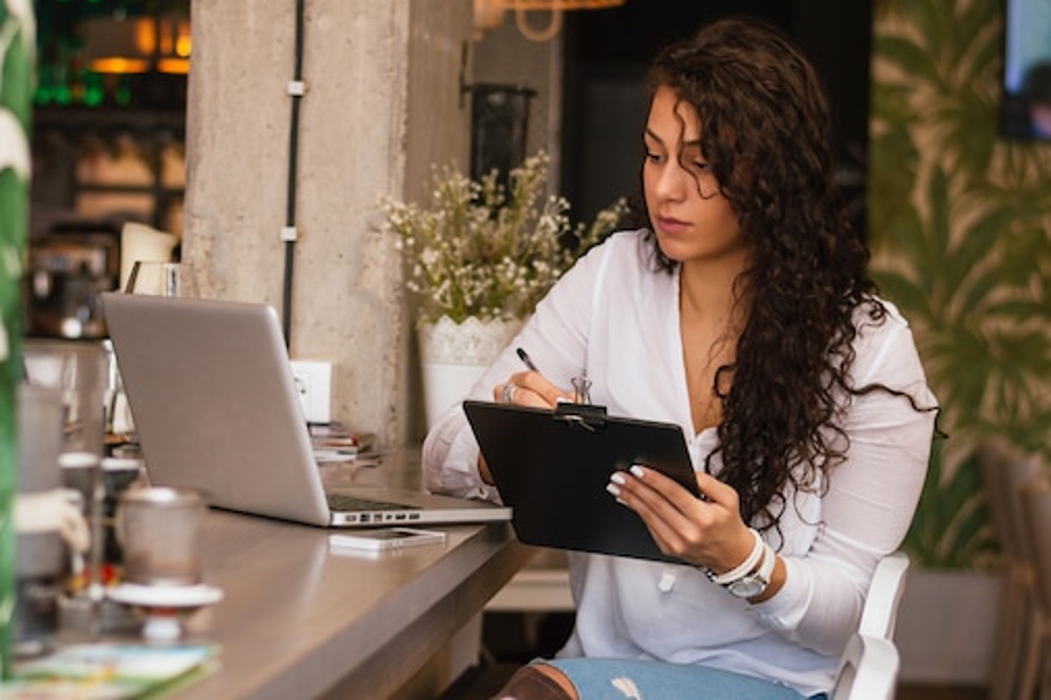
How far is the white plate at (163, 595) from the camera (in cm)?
155.8
